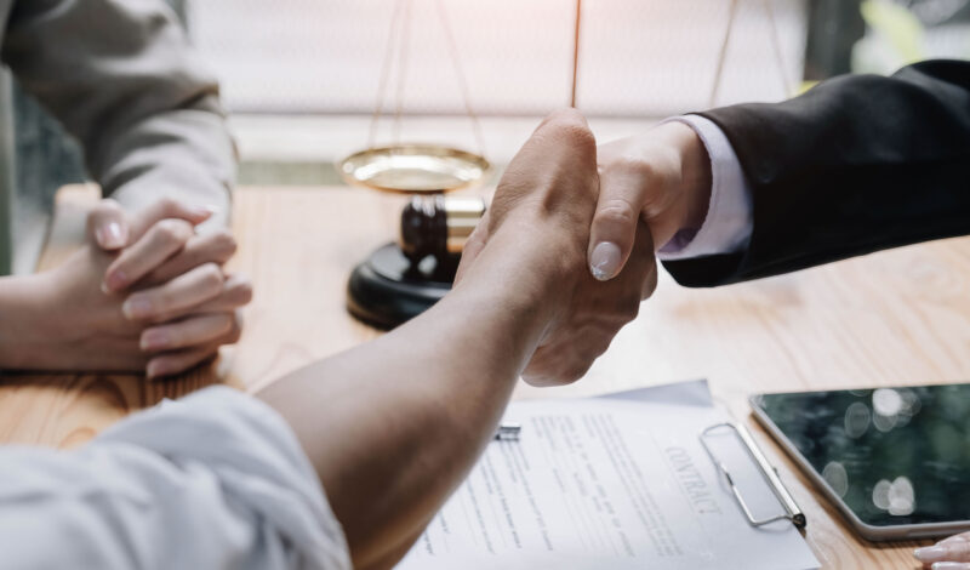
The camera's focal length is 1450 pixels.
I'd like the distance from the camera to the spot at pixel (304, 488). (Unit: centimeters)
54.3 cm
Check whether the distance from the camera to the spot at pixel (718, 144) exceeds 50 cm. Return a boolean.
True
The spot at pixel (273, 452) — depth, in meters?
0.550 m
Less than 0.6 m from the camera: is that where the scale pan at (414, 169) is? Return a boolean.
False
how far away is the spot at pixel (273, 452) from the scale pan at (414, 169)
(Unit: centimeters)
54.1 cm
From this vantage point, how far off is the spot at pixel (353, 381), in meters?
0.605 m
